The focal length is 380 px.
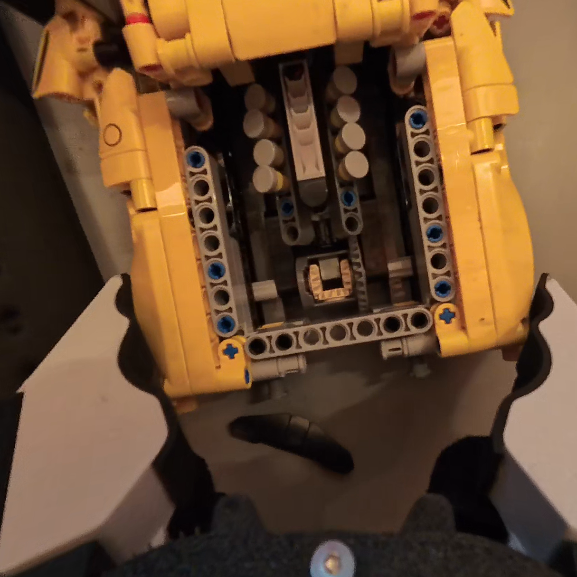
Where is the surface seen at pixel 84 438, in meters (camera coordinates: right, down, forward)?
(-0.037, 0.028, 0.076)

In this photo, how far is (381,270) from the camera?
0.127m

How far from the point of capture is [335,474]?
15.5cm

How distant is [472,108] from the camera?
0.321 feet

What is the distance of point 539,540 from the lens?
55 millimetres

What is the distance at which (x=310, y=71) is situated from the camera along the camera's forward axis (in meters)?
0.112

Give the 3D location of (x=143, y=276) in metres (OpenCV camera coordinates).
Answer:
(-0.040, -0.003, 0.116)

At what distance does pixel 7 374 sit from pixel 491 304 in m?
0.165

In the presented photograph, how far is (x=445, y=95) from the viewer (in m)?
0.099

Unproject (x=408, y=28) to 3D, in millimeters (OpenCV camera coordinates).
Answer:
(28, -59, 86)

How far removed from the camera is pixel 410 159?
0.104 m

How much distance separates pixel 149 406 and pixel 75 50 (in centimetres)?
10.7

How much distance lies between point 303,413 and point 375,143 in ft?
0.350

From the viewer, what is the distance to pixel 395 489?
0.496ft

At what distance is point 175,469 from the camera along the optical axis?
0.072m

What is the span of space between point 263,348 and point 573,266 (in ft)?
0.409
